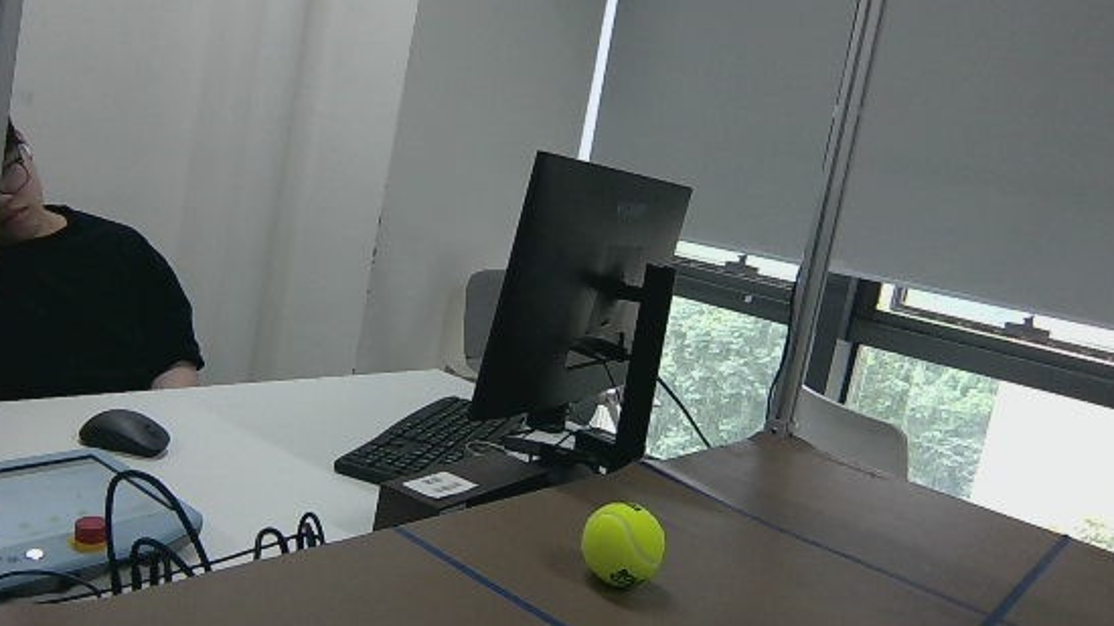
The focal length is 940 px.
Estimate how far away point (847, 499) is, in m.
1.14
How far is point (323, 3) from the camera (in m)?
2.55
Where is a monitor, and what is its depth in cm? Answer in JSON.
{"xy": [580, 321], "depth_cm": 122.8}
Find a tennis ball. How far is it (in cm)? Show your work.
Position in the image: (620, 533)
Edges: (582, 544), (665, 544)
Apparent size = 665 - 582 = 83 px
Actual size ~ 6.8 cm
Distance from the camera = focal length * actual size / apparent size = 940 * 6.8 / 83 = 77.0 cm
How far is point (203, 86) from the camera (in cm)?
264.2
